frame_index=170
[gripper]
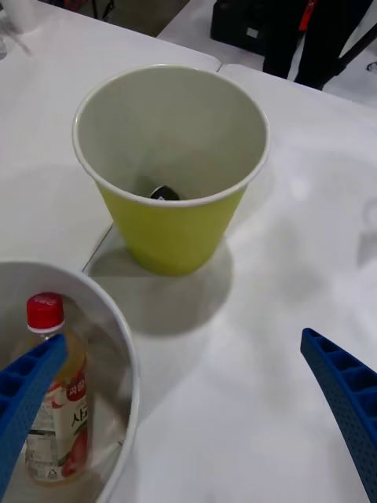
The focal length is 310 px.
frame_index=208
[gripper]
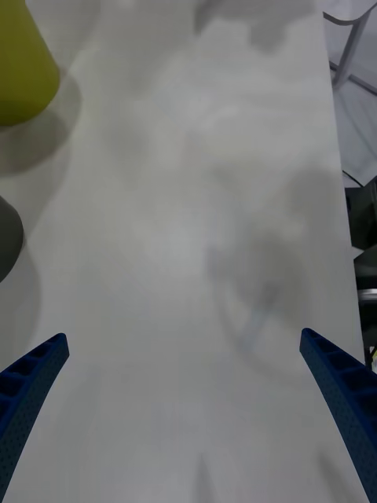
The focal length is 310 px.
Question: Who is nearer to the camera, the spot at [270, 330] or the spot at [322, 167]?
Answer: The spot at [270, 330]

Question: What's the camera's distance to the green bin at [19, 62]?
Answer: About 42.8 centimetres

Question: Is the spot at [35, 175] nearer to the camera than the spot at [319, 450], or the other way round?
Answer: The spot at [319, 450]

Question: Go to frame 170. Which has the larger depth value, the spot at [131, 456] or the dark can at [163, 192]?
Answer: The dark can at [163, 192]

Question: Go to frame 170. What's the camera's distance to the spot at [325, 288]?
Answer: About 49.3 centimetres

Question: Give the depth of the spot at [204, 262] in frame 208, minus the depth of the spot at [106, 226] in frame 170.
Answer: -15.0 centimetres

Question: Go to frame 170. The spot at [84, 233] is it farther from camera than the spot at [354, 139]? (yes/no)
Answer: No

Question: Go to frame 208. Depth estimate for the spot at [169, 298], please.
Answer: About 37.0 centimetres

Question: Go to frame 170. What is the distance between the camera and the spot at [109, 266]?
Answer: About 49.5 centimetres

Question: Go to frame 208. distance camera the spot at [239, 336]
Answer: About 34.5 centimetres

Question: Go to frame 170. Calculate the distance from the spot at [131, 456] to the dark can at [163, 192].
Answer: About 37.1 centimetres

